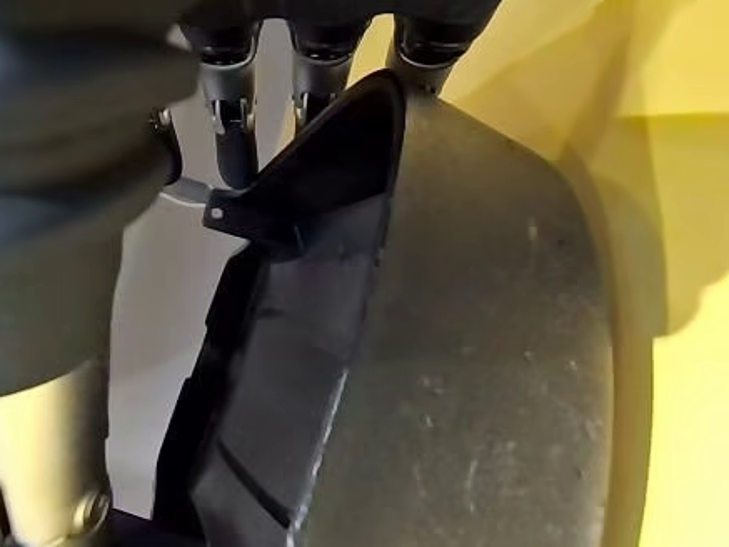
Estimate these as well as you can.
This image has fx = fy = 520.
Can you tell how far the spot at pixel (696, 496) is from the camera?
101 mm

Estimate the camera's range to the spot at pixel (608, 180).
128 mm

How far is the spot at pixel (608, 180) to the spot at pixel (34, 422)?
124 mm

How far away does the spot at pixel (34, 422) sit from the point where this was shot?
68 mm

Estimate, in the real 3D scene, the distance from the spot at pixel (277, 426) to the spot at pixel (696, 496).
118 mm

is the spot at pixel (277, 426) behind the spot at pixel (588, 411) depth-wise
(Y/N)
Y

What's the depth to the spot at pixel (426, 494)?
78 mm

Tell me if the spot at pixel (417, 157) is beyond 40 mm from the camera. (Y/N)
Y

